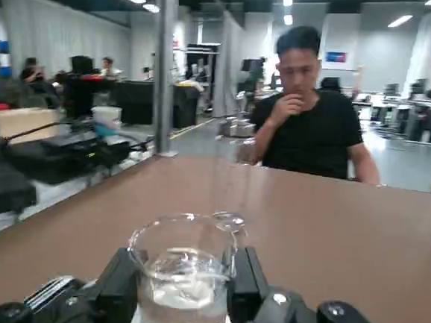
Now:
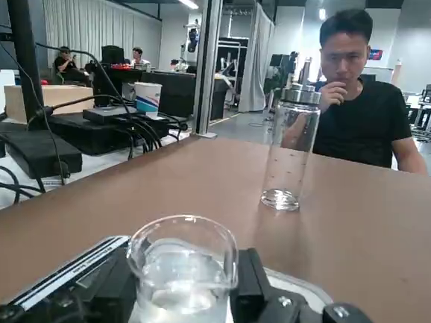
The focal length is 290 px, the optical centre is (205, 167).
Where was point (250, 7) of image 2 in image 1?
[219, 13]
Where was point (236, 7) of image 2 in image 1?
[205, 14]
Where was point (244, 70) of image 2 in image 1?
[216, 76]
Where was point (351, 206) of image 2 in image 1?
[291, 223]
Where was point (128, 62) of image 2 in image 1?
[98, 72]
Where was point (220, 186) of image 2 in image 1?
[171, 212]
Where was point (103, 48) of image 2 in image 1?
[72, 58]
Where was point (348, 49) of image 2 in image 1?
[301, 64]
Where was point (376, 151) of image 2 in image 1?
[332, 157]
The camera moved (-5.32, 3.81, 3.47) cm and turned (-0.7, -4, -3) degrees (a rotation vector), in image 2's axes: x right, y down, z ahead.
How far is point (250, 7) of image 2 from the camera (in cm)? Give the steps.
Match in image 1: (219, 13)
Lens distortion: small
With the camera's turn undone = (219, 13) rotated by (0.7, 4, 3) degrees = (248, 9)
Parallax in x = 248 − 250 = -2 px, too small to triangulate
Depth ≈ 589.2 cm
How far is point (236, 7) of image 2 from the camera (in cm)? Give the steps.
Match in image 1: (205, 14)
Lens distortion: small
With the camera's turn undone = (205, 14) rotated by (0.7, 4, 3) degrees = (234, 10)
Parallax in y = 10 − 7 = 3 px, too small to triangulate
Depth ≈ 592.0 cm
